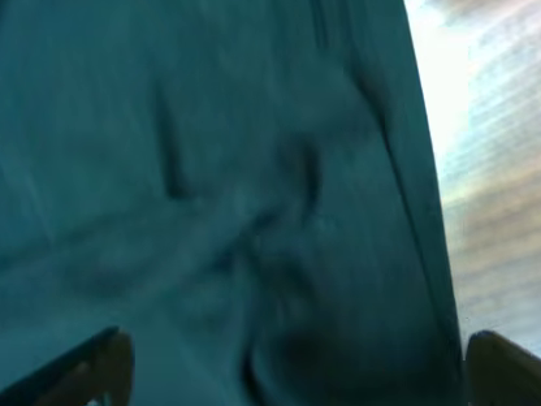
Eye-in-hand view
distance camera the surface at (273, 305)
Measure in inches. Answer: roughly 7.2 in
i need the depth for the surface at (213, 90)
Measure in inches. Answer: roughly 7.2 in
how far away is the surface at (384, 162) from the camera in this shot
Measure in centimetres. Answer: roughly 16.1 cm
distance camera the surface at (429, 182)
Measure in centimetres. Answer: roughly 15.6 cm
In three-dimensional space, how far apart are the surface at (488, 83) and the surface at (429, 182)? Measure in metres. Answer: roughly 0.041 m
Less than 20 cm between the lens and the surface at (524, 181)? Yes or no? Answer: yes
